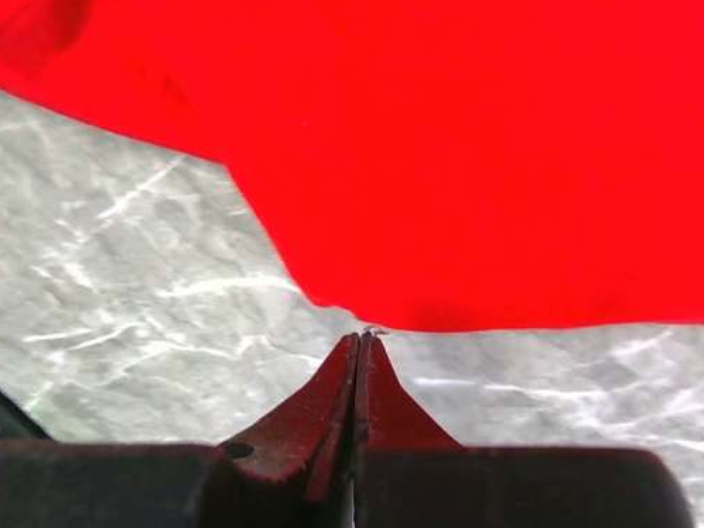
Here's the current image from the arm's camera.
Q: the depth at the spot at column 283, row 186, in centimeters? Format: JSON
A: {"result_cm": 19.0}
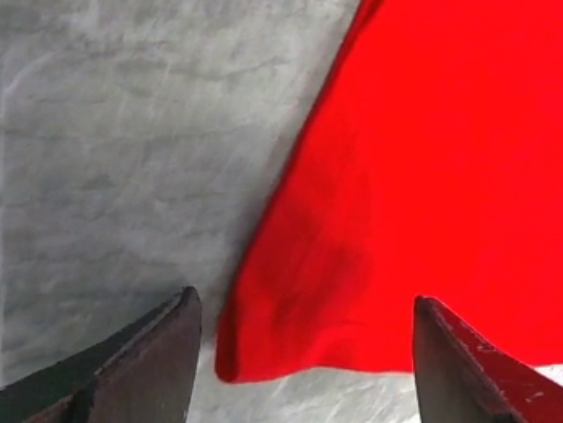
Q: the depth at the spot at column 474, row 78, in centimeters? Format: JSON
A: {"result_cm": 16.8}
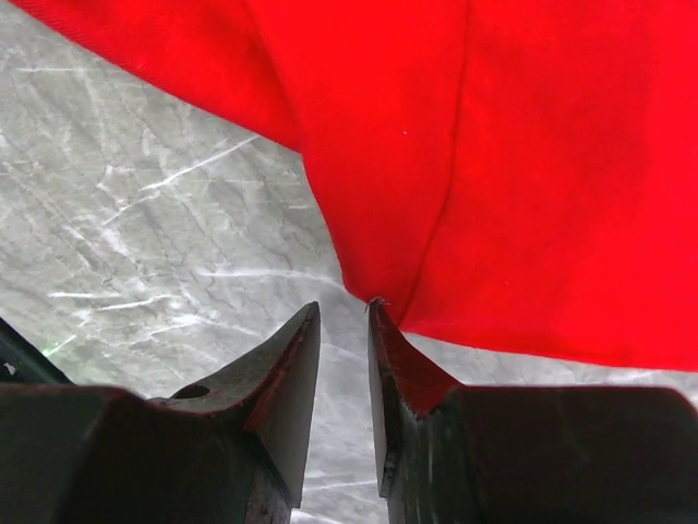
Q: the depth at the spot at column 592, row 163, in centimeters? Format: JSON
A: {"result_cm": 13.0}
